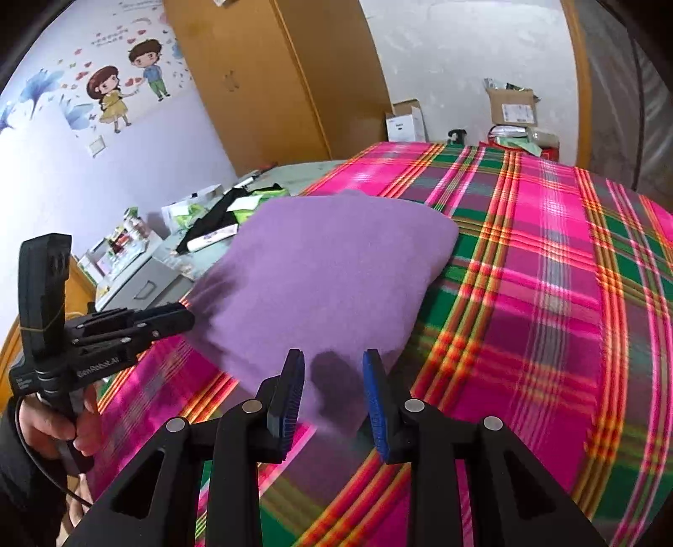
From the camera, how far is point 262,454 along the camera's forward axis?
0.064 metres

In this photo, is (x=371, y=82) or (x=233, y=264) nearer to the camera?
(x=233, y=264)

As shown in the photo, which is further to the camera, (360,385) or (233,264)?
(233,264)

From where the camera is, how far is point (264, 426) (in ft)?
0.234

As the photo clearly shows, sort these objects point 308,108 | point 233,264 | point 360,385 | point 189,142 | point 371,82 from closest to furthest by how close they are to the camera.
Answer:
point 360,385 → point 233,264 → point 308,108 → point 371,82 → point 189,142

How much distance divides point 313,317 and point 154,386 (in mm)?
189

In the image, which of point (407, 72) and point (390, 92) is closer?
point (407, 72)

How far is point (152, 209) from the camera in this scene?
1110 millimetres

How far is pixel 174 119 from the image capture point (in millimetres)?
997

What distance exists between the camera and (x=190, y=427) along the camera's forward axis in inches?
2.57

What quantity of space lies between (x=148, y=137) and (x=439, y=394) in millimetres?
1580

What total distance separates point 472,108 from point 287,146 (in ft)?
2.823

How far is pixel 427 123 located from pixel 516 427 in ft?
4.422

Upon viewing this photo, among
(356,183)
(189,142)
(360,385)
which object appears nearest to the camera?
(360,385)

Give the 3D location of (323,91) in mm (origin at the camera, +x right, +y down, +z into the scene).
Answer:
(-45, -742, 770)

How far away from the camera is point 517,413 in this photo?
11.0 cm

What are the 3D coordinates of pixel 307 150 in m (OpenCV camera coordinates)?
(-0.112, -0.558, 0.947)

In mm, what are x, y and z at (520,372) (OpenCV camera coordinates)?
(116, 53, 125)

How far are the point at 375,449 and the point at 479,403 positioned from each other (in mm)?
66

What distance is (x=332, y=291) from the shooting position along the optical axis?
0.175 m

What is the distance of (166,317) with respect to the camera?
0.176 metres

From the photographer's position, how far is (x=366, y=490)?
10.9 cm

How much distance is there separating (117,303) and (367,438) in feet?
3.379
